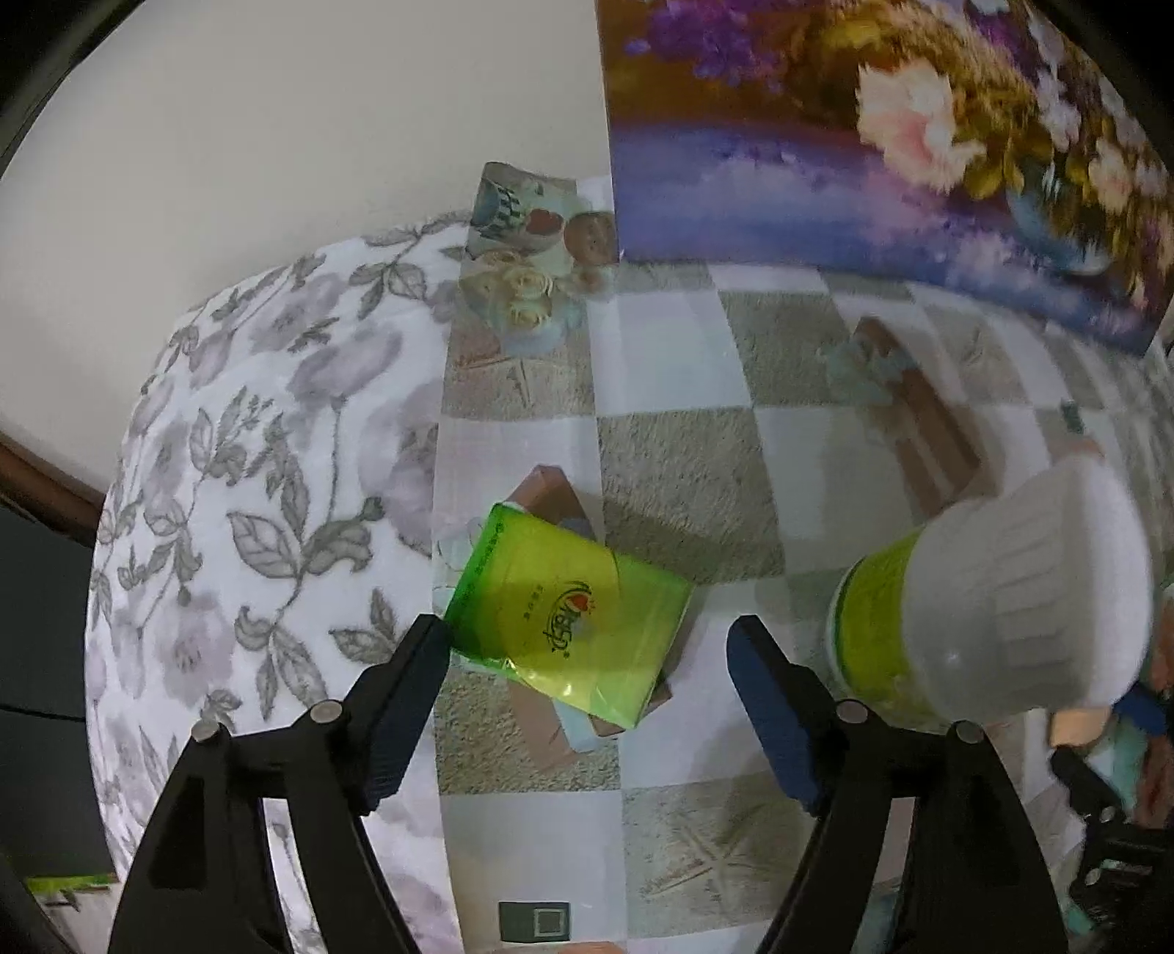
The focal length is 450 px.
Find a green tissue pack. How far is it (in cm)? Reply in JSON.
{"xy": [569, 624], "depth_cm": 11.5}
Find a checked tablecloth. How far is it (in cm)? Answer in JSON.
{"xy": [660, 366], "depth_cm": 17.3}
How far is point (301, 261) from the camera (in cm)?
23.1
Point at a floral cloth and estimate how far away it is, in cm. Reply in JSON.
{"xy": [257, 478], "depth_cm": 17.5}
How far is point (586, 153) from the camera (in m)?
0.21
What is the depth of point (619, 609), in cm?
11.7
